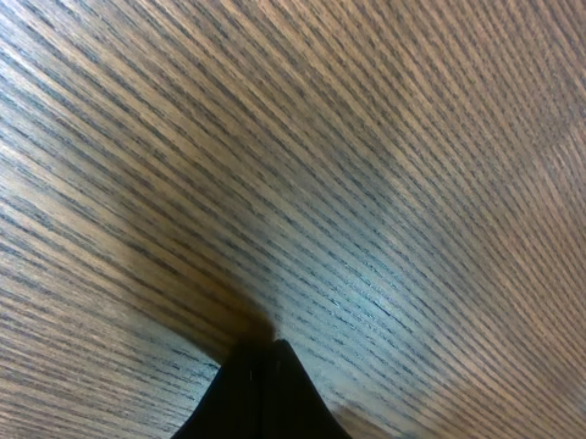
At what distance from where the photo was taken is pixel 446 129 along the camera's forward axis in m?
0.09

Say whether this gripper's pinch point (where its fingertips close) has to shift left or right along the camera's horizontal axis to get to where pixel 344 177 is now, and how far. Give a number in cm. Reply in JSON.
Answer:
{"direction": "right", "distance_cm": 1.8}

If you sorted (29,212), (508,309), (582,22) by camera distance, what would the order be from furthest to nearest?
1. (508,309)
2. (582,22)
3. (29,212)

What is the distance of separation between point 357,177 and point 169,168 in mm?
39

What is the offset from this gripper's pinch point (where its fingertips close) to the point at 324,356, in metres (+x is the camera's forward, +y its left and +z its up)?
(0.010, -0.015, -0.002)

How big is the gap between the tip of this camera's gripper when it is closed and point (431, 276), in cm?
4.8

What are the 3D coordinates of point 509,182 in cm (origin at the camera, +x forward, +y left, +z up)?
(10.1, -5.3, 0.9)

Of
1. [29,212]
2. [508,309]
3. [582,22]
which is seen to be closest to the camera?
[29,212]

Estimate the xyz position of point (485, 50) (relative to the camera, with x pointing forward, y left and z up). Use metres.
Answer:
(0.085, -0.040, 0.035)

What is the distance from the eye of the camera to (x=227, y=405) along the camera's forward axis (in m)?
0.06

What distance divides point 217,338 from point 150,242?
0.096ft

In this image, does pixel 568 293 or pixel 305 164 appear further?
pixel 568 293

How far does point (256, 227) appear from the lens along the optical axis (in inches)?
3.28

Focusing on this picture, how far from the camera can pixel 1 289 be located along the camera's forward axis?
0.232 ft

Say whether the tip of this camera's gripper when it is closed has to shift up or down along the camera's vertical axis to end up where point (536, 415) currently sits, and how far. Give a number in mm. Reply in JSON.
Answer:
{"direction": "down", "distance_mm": 39}

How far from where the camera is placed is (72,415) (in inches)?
3.40

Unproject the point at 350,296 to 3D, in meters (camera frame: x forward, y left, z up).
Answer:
(0.099, -0.014, -0.019)

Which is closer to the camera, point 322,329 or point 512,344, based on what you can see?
point 322,329

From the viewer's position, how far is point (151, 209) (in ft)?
0.24

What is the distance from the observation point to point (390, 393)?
0.12 m

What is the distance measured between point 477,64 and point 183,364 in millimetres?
92

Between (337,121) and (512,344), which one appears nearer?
(337,121)

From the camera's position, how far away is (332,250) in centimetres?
9.2

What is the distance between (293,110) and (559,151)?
0.234 feet

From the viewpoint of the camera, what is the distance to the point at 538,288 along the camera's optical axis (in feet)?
0.40

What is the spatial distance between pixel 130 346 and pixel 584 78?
0.394 ft

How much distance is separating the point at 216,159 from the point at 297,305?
0.134 feet
